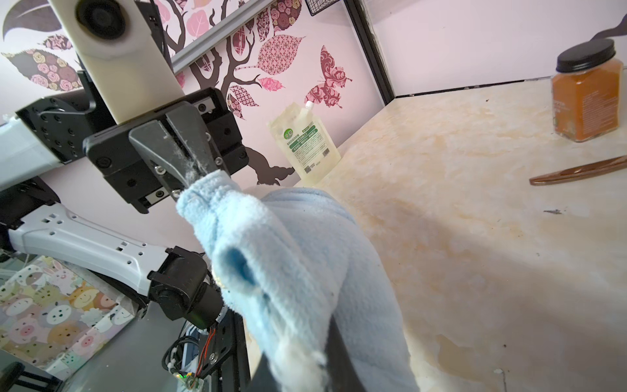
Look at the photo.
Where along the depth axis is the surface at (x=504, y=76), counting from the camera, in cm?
50.2
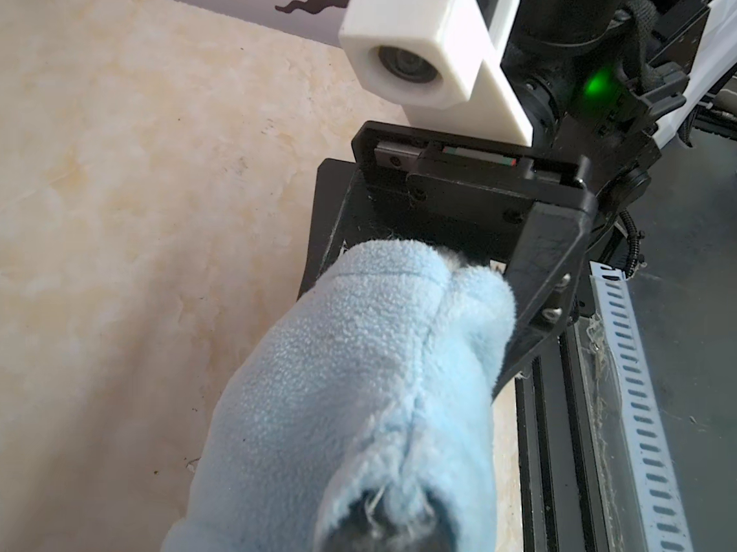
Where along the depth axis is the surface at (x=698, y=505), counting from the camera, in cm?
34.4
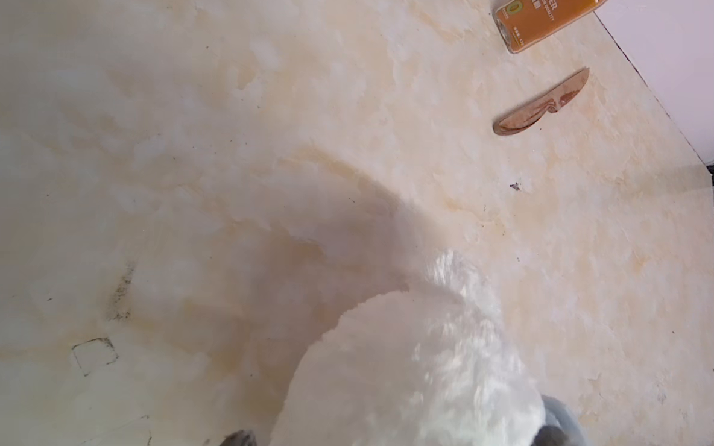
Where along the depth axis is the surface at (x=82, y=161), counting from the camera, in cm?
17.5
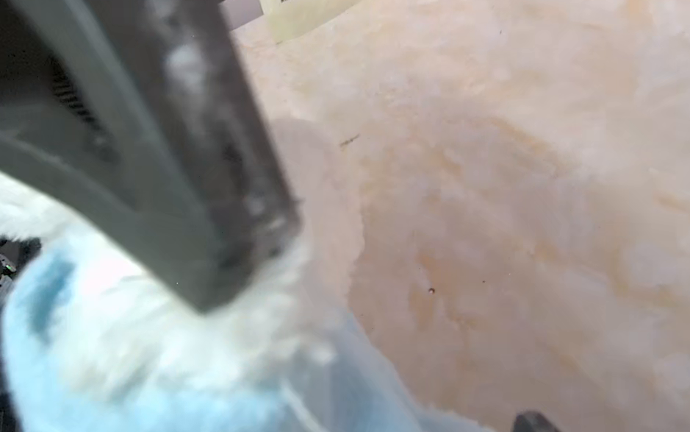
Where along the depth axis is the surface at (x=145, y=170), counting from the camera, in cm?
5.9
